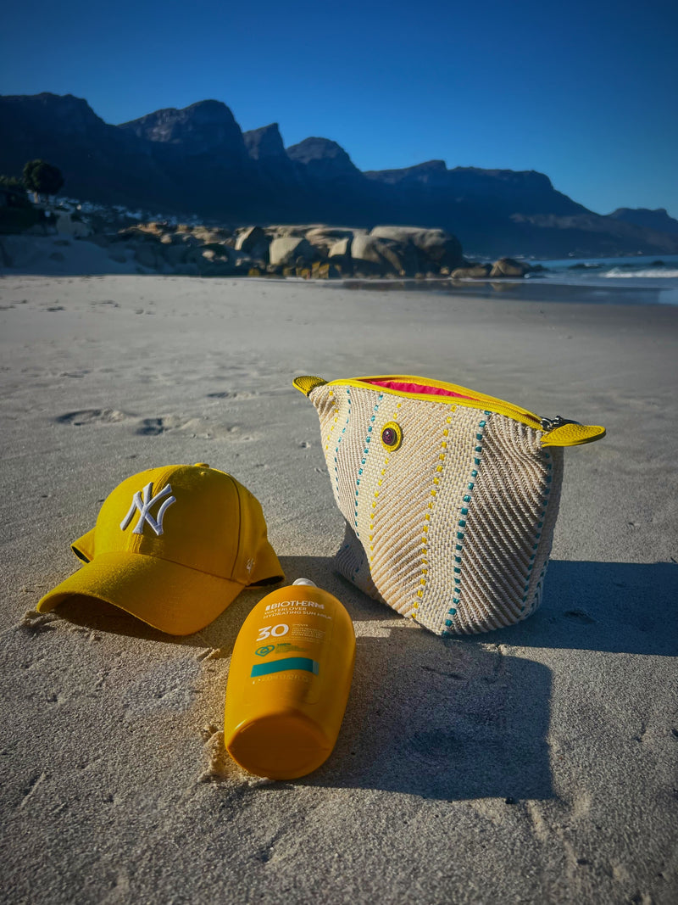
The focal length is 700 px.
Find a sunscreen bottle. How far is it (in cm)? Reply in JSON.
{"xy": [289, 681], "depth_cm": 49.8}
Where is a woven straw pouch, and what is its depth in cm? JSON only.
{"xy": [443, 495], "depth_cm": 64.0}
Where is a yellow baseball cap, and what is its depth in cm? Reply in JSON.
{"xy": [174, 548], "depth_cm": 63.1}
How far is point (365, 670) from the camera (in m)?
0.618
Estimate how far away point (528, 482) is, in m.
0.611
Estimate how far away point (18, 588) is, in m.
0.720
